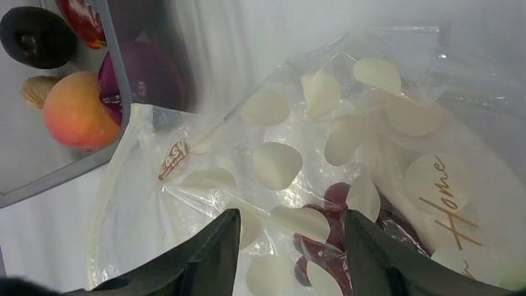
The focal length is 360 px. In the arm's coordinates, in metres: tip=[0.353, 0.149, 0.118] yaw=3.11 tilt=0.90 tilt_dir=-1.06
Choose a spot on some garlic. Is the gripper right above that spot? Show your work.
Garlic: pixel (35, 89)
Going straight down, the gripper lands at: (325, 204)
Gap right in the image ~ -0.384 m
Gap up in the image ~ 0.080 m
Image right, in the arm's axes = (cos(yaw), sin(yaw)) = (cos(3.11), sin(3.11)) = (-1.000, 0.032)
Image up, in the arm's axes = (-sin(yaw), cos(yaw)) = (-0.032, -1.000)
Move = gap right * image right + gap up * image up = -0.384 * (-1.000, 0.032) + 0.080 * (-0.032, -1.000) = (0.381, -0.092) m
Goal = tip + move = (0.353, 0.149) + (0.381, -0.092) = (0.734, 0.057) m
Length of the move = sqrt(0.381**2 + (-0.092)**2) = 0.392 m
Lined up (within 0.02 m)? 0.392 >= 0.02, so no
